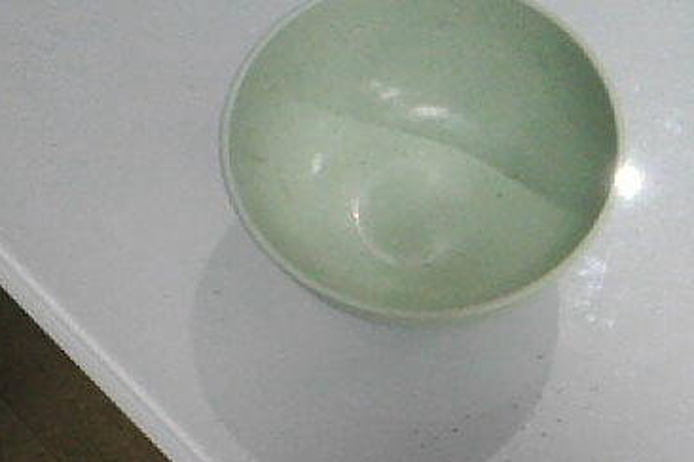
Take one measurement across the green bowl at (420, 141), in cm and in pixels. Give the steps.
Physical size ≈ 12.8 cm
Opposite edges: (222, 147), (617, 147)
Size in pixels = 617 - 222 = 395 px
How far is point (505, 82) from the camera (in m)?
0.343
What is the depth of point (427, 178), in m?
0.356
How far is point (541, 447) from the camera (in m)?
0.335
